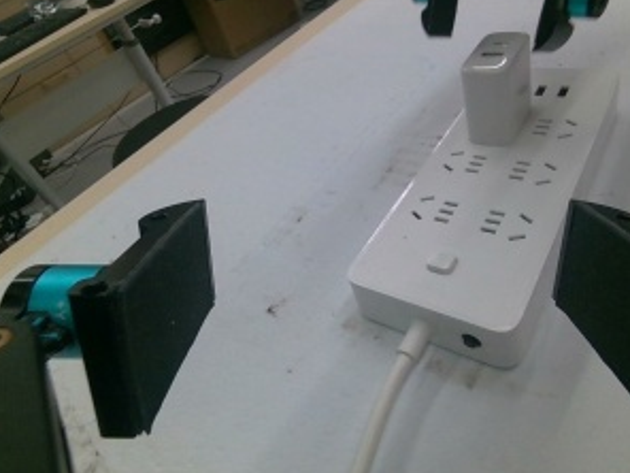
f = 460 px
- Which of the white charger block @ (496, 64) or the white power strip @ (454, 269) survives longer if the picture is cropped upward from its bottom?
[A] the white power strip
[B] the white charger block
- [B]
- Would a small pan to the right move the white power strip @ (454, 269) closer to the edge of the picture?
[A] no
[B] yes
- [A]
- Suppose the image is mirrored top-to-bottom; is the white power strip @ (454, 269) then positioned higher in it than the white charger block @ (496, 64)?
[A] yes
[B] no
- [A]
